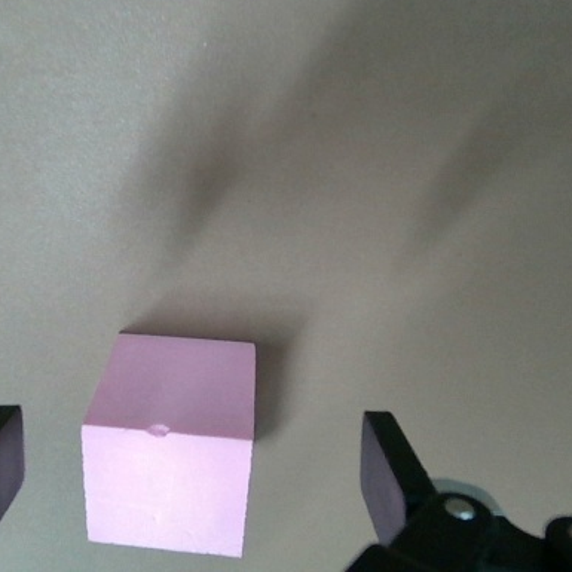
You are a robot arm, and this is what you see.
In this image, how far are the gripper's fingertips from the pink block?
4.7 cm
